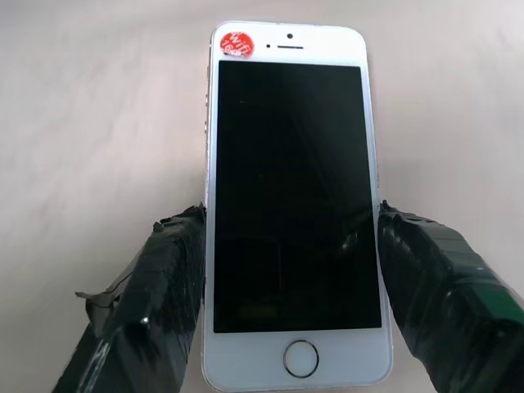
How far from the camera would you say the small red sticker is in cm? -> I'd say 11.2 cm.
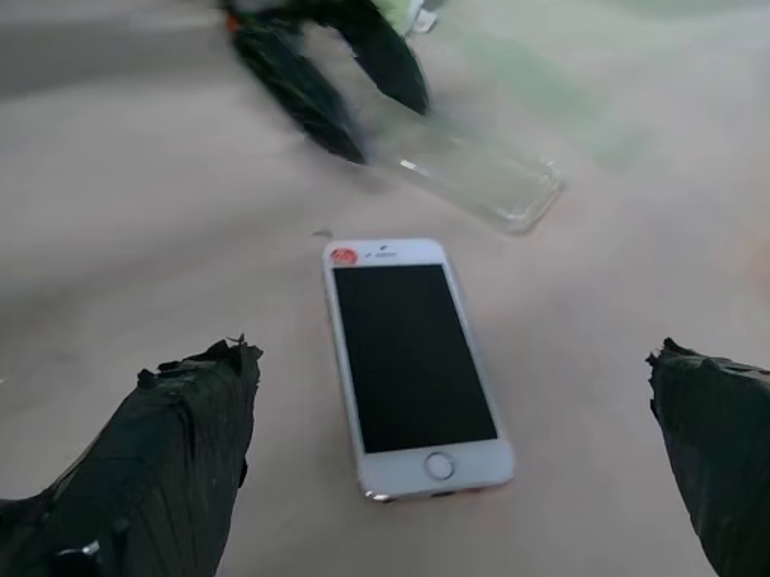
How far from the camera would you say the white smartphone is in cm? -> I'd say 21.1 cm.
